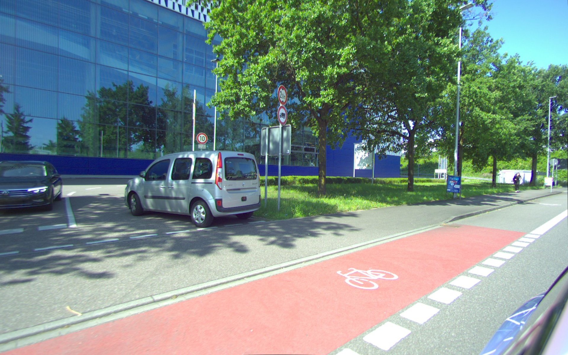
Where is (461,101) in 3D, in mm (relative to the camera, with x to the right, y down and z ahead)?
(10718, -4100, 17349)

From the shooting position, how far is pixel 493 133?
89.8 ft

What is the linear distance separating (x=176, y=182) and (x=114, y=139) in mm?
40350

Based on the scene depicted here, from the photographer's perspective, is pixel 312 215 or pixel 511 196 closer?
pixel 312 215

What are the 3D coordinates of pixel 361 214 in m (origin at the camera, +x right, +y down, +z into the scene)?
(2.65, 1.27, 9.53)

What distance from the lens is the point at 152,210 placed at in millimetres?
7978

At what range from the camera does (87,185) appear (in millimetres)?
19139

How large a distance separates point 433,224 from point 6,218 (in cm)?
1173

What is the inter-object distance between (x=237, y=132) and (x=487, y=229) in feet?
168

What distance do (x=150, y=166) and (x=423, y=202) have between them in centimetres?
1140

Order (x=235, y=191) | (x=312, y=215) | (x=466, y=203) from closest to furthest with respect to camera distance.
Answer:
(x=235, y=191) → (x=312, y=215) → (x=466, y=203)

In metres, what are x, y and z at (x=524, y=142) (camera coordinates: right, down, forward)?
(24.52, -3.05, 29.54)

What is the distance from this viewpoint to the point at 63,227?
6644 millimetres

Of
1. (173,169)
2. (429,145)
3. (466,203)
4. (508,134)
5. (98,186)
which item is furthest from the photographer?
(429,145)

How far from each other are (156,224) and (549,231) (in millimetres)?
10170

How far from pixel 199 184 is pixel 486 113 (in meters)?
17.9

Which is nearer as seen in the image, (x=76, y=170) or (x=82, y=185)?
(x=82, y=185)

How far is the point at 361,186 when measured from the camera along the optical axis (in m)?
23.7

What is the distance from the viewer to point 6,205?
8.07 metres

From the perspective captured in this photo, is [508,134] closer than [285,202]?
No

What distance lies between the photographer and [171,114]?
46.7 m

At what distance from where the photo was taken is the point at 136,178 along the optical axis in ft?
27.3

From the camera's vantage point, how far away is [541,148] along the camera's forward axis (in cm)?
3594
